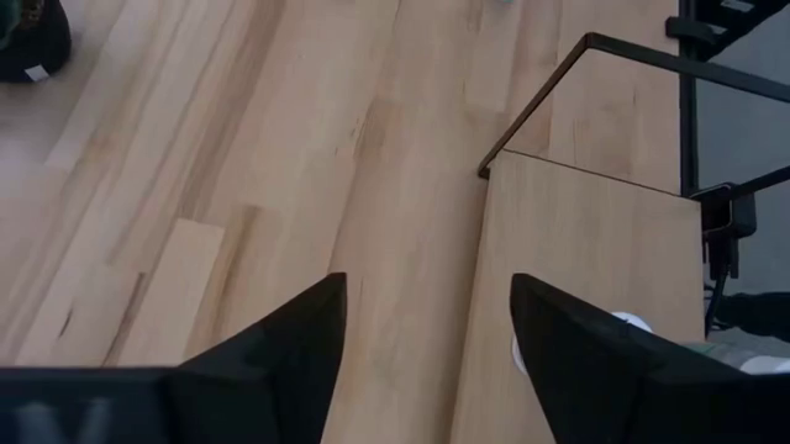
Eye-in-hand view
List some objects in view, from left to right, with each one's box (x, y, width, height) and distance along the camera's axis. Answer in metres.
black plant pot: [0, 0, 72, 83]; 0.322 m
black metal frame: [478, 33, 312, 146]; 0.224 m
black plastic clamp: [665, 16, 52, 30]; 0.467 m
black metal frame: [679, 0, 20, 196]; 0.444 m
black plastic clamp: [690, 183, 67, 97]; 0.360 m

